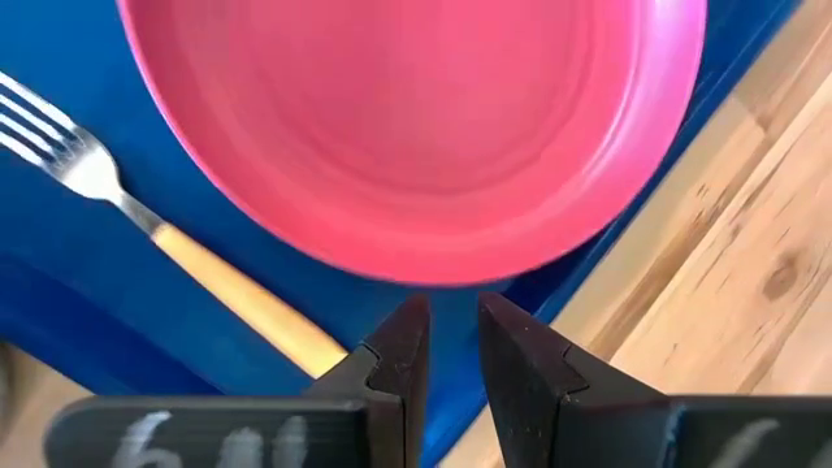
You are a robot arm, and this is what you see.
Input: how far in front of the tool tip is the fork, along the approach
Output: 8.5cm
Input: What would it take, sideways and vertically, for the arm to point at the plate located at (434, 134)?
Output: left 0.3cm, up 3.3cm
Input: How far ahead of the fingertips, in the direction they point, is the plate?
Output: 11.0cm
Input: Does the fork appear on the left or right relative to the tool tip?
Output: left
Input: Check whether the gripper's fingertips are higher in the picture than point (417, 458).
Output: yes
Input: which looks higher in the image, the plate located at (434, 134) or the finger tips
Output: the plate located at (434, 134)
